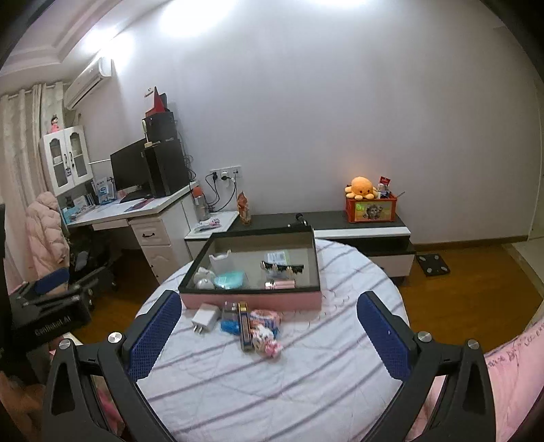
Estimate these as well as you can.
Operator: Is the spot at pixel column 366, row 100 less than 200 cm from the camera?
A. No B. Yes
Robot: B
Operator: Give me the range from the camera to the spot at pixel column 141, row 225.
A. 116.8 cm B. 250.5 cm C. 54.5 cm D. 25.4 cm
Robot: A
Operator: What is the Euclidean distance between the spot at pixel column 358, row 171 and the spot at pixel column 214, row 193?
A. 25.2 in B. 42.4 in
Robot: B
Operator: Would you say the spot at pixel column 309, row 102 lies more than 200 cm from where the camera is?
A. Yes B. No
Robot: B
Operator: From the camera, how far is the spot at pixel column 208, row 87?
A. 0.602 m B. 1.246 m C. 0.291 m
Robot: B
